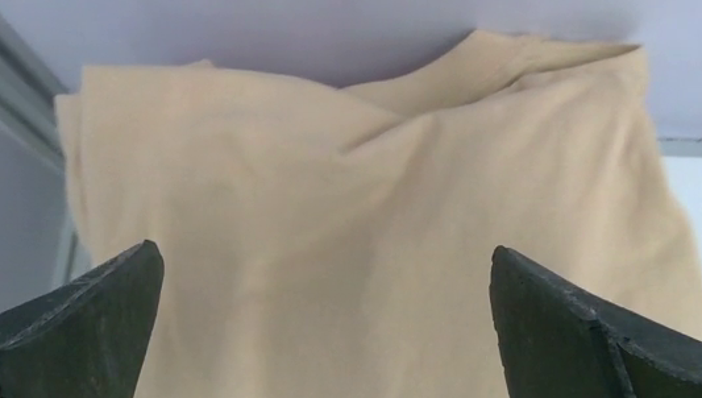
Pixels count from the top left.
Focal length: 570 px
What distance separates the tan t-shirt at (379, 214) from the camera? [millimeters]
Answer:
Looking through the camera, the tan t-shirt at (379, 214) is about 251 millimeters away.
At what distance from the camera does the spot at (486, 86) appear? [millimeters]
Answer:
The estimated depth of the spot at (486, 86) from the camera is 304 millimeters.
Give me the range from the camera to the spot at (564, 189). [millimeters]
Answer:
The spot at (564, 189) is at a depth of 252 millimeters.
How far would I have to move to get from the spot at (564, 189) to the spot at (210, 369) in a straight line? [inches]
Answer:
The spot at (564, 189) and the spot at (210, 369) are 6.6 inches apart.
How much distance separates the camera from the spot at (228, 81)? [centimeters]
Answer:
The distance from the camera to the spot at (228, 81) is 25.5 centimeters.
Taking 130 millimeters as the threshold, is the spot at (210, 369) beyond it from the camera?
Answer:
Yes
